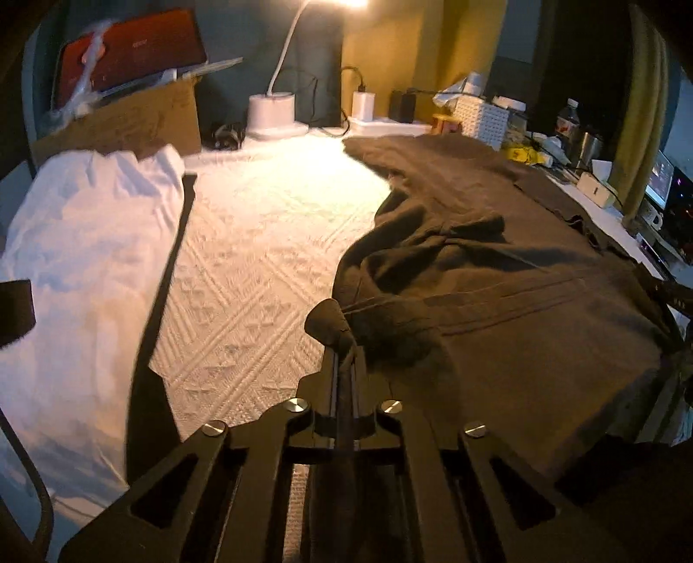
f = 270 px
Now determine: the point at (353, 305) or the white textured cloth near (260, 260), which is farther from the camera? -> the white textured cloth near (260, 260)
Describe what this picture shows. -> A black gripper is holding the edge of a dark brown garment spread over a table with a white textured covering, with a lit lamp and assorted items behind it.
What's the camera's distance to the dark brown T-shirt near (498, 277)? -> 0.193 m
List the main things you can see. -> Gripper, brown garment, white cloth, lamp, cardboard box, bottle, curtain
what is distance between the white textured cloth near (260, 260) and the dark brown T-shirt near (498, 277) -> 0.188 m
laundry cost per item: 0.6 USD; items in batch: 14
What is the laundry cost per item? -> 0.6 USD
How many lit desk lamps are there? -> There is one lit desk lamp.
